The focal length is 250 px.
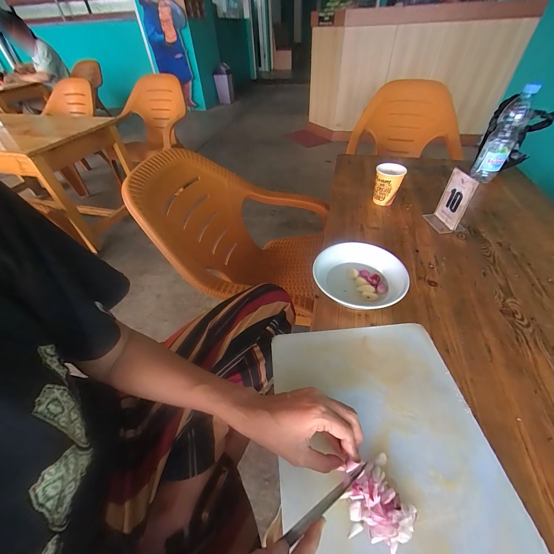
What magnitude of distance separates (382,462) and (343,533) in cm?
7.9

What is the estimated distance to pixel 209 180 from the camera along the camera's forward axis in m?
0.910

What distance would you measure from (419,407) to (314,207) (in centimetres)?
82.3

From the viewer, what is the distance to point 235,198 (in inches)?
39.81

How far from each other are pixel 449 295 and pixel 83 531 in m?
0.607

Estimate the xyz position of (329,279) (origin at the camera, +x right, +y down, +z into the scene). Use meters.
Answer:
(0.100, 0.005, 0.484)

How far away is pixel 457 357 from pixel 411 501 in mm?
212

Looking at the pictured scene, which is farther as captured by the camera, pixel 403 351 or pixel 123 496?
pixel 403 351

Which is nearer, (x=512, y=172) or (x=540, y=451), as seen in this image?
(x=540, y=451)

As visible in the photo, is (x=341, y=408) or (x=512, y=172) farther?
(x=512, y=172)

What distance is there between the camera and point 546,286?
46.6cm

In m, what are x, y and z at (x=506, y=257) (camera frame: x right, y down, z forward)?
(0.480, -0.041, 0.527)

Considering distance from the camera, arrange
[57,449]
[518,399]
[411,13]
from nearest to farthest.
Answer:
[57,449]
[518,399]
[411,13]

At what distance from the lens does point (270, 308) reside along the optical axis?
1.519 ft

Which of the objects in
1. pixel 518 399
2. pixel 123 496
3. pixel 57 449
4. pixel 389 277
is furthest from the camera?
pixel 389 277

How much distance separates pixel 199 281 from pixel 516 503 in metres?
0.648

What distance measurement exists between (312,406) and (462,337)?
0.968 ft

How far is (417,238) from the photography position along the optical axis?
1.926 ft

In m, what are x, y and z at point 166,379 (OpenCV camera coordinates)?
(-0.139, 0.128, 0.316)

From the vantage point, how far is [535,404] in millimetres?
330

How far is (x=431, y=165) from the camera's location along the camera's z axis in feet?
2.889

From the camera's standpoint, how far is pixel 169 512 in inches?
13.91

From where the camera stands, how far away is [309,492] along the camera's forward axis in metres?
0.276
